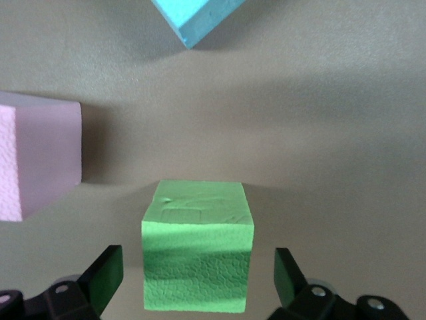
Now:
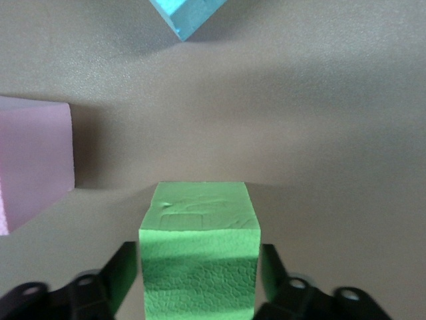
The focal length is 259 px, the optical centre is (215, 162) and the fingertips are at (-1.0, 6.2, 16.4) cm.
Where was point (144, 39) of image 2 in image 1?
[152, 46]
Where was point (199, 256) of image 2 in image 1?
[196, 248]
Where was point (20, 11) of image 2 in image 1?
[39, 16]
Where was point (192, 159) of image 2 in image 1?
[192, 159]
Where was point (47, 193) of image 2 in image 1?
[56, 185]
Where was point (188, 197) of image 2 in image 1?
[187, 194]
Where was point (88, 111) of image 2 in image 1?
[97, 111]
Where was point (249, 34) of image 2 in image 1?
[250, 44]
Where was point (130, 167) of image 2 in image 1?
[134, 165]
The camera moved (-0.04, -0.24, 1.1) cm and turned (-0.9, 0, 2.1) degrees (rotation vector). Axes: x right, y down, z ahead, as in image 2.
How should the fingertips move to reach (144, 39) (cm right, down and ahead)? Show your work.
Match in image 1: (152, 46)
Lens distortion: small
Corrected for the turn = (152, 46) rotated by (0.9, 0, -2.1) degrees = (147, 43)
Parallax in y = 43 - 39 = 4 px, too small to triangulate
Estimated depth: about 15.6 cm
Right of the camera = (x - centre x) * depth / focal length = (144 - 215) * 15.6 / 259 = -4.3 cm
Down from the camera = (y - centre y) * depth / focal length = (39 - 162) * 15.6 / 259 = -7.4 cm
Offset = (right, down, depth) - fingertips = (-4.3, -7.4, 15.6) - (-1.0, 6.2, 16.4) = (-3.3, -13.6, -0.8) cm
Between the fingers? no
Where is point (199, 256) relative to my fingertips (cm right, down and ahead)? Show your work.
Match in image 1: (196, 248)
Lens distortion: small
Corrected for the turn = (196, 248) rotated by (0.9, 0, -2.1) degrees = (199, 244)
Parallax in y = 244 - 256 = -12 px
Pixels from centre = 244 - 162 = 82 px
Depth = (focal length * move down - pixels from centre * move ahead) / parallax = (259 * (-0.24) - 82 * 1.1) / (-12) = (-62.16 - 90.2) / (-12) = -152.36 / (-12) = 12.7 cm
Right of the camera = (x - centre x) * depth / focal length = (199 - 215) * 12.7 / 259 = -0.8 cm
Down from the camera = (y - centre y) * depth / focal length = (256 - 162) * 12.7 / 259 = 4.6 cm
Offset = (right, down, depth) - fingertips = (-0.8, 4.6, 12.7) - (-1.0, 6.2, 16.4) = (0.2, -1.6, -3.7) cm
Between the fingers? no
